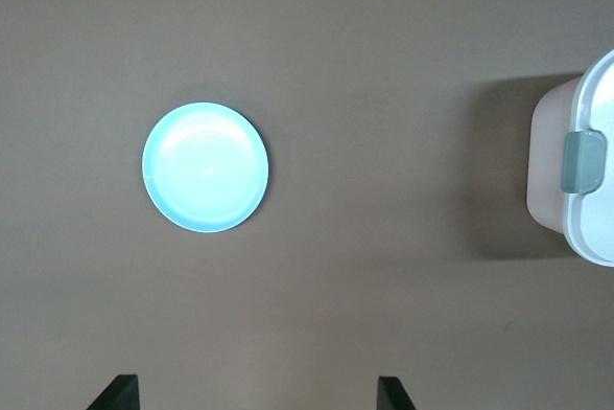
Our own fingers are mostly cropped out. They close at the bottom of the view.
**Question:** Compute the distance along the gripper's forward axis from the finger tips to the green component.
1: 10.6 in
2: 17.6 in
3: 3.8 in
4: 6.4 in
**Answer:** 1

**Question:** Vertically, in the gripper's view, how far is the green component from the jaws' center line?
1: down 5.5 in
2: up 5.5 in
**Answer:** 2

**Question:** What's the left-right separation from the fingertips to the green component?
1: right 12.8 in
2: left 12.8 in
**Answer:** 1

